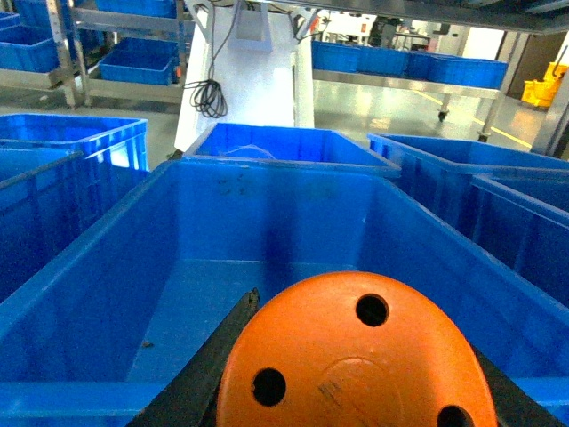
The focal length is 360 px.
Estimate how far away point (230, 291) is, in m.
0.496
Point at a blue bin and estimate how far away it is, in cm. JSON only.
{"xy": [321, 149], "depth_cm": 102.4}
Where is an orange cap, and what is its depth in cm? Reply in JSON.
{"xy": [350, 349], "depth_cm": 6.1}
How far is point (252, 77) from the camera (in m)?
1.249
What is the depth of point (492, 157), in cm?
98.0
